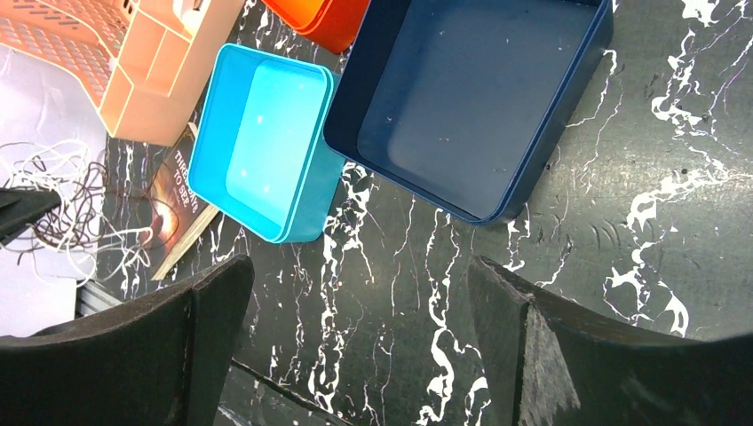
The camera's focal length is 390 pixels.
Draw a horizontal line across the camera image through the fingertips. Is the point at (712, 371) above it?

no

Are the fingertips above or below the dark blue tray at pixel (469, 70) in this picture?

below

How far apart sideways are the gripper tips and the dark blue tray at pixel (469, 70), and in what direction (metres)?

right by 0.09 metres

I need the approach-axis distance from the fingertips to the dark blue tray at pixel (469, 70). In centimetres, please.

about 24 centimetres

